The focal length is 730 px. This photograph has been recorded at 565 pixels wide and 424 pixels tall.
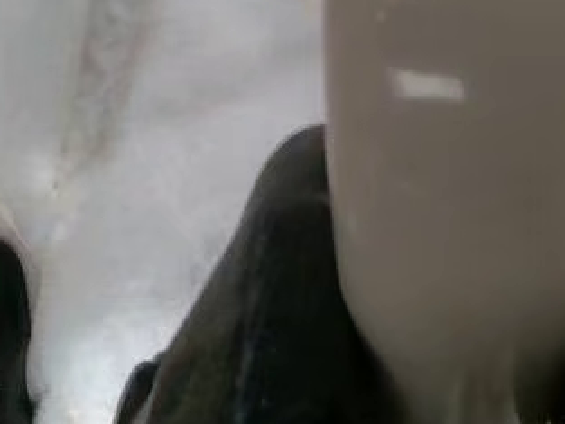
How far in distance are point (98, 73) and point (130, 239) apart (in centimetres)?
15.2

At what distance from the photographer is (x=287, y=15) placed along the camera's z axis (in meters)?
0.646

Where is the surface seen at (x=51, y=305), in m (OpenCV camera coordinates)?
(-0.206, 0.082, 0.689)

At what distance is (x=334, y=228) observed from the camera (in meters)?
0.065

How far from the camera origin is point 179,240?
67.2cm

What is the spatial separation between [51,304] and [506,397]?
66.3 cm

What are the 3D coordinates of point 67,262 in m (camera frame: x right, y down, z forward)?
(-0.192, 0.043, 0.683)

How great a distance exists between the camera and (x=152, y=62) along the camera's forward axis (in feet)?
2.161

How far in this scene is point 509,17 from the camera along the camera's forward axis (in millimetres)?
64

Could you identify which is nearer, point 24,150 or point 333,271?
point 333,271

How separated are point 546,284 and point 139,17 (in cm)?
64.2

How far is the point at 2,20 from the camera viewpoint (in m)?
0.669

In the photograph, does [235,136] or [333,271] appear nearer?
[333,271]

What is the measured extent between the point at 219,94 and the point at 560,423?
60.6 centimetres

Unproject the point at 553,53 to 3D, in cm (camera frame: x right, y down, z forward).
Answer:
(2.5, -1.5, 6.5)

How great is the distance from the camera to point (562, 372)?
0.068 m

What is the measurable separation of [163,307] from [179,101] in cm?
18.5

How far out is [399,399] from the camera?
0.067 meters

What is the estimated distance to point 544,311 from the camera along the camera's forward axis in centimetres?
6.2
